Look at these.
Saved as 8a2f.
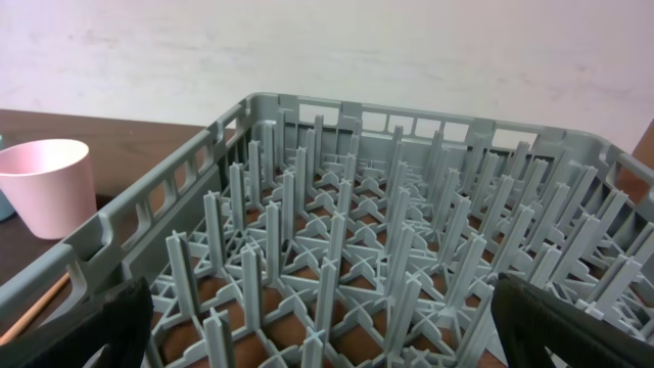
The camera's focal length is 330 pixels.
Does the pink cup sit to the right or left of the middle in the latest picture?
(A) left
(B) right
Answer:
A
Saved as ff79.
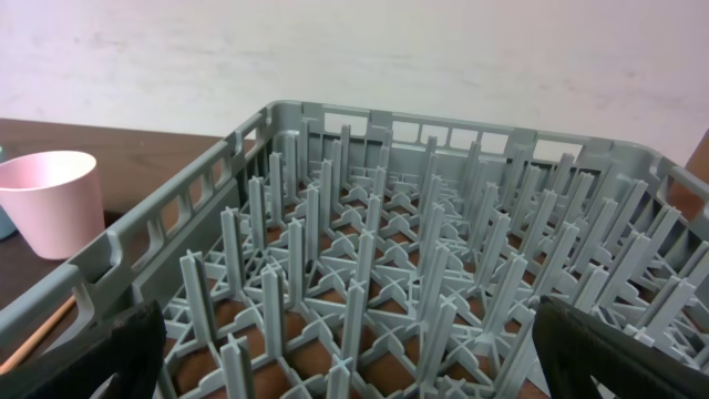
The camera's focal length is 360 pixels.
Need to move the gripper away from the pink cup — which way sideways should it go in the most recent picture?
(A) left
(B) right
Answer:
B
